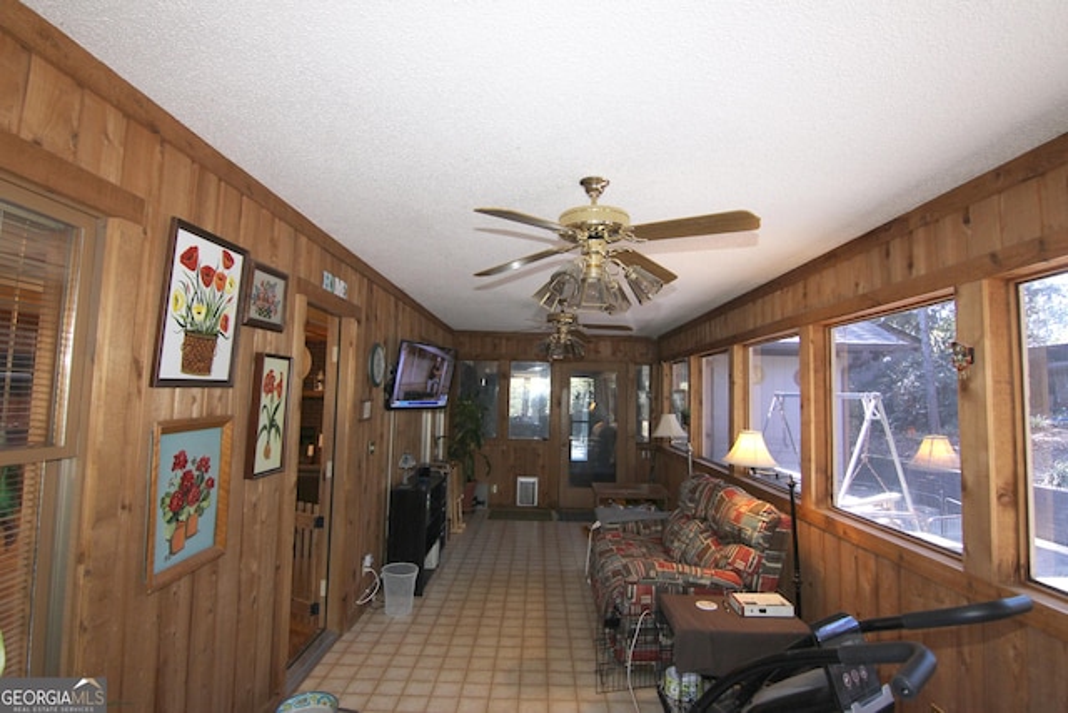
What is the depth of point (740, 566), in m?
3.01
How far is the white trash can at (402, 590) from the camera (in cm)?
368.8
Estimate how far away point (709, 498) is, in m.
3.90
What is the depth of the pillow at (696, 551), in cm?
338.3
